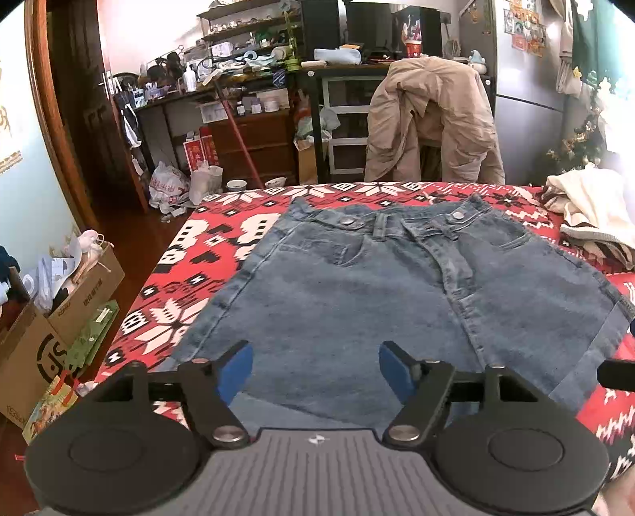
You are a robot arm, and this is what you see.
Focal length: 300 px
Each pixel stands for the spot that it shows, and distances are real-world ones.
Input: Could you work out the distance between pixel 69,297 and pixel 543,226?
Output: 144.9 centimeters
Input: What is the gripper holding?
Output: The gripper's fingers are open and it doesn't appear to be holding anything.
Input: Please determine whether pixel 477,89 is closer to the camera than the red blanket at 221,246. (yes/no)
Output: no
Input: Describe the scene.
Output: Denim shorts are laid out on a patterned cloth in a cluttered room, with a two-fingered gripper in the foreground. Behind them are a chair with a jacket draped over it, a desk, shelves and a fridge. Cardboard boxes and bags sit on the floor to the left.
Input: how far between pixel 255,48 and the red blanket at 221,246
Output: 169.8 centimeters
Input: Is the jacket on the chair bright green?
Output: No, it's beige.
Input: What distance separates pixel 69,297 from the camera?
Output: 86.0 centimeters
